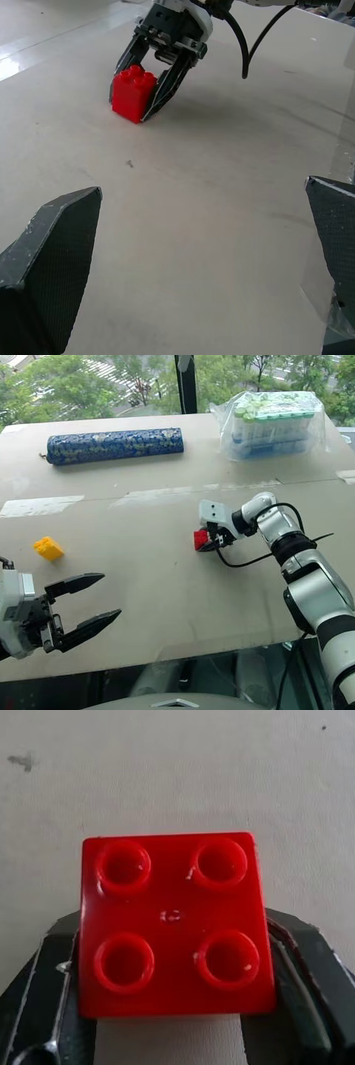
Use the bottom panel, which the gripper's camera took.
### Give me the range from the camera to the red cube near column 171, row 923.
Approximately 7 cm

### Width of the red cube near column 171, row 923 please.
Approximately 3 cm

